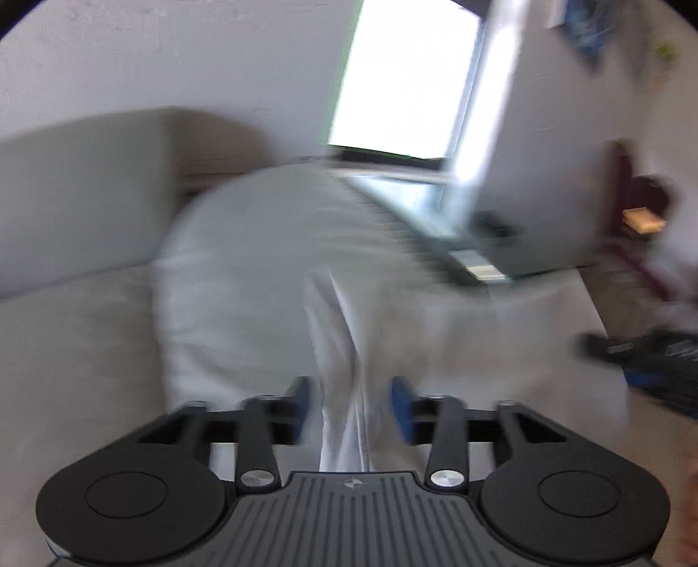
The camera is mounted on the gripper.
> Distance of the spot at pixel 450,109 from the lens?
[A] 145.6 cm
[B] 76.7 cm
[B]
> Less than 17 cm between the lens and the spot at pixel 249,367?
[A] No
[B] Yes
[A]
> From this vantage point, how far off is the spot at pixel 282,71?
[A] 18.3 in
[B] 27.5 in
[A]
